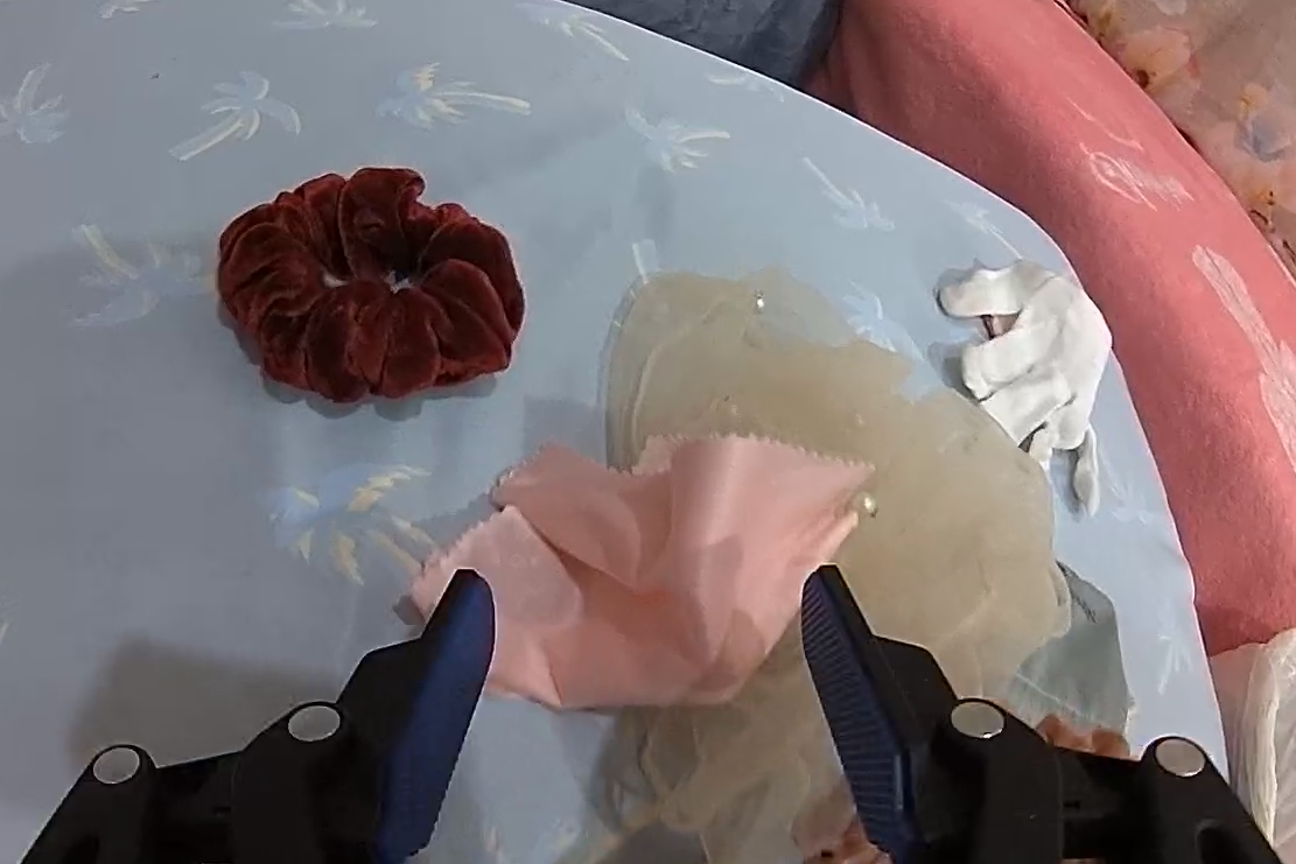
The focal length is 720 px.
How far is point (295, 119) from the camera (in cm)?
21.2
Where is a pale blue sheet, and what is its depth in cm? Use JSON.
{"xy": [53, 360], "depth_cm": 13.8}
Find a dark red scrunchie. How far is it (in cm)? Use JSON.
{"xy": [373, 285], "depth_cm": 16.0}
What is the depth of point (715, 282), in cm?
23.9
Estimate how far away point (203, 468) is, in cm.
14.6
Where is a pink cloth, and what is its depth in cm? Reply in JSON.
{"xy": [671, 559], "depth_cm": 14.3}
